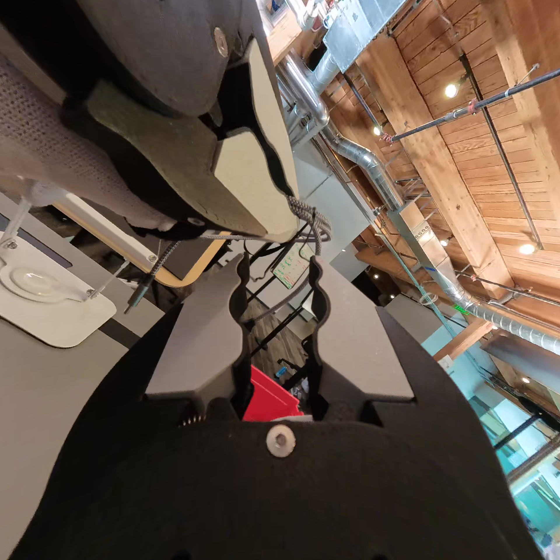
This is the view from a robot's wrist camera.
<question>Quick one: the point at [141, 544] or the point at [265, 390], which is farther out from the camera?</question>
<answer>the point at [265, 390]</answer>
<question>Which one is closer up, the point at [515, 271] or the point at [322, 246]?</question>
<answer>the point at [515, 271]</answer>
<question>The point at [559, 490] is how far from the camera (m)?</question>
<answer>4.26 meters</answer>
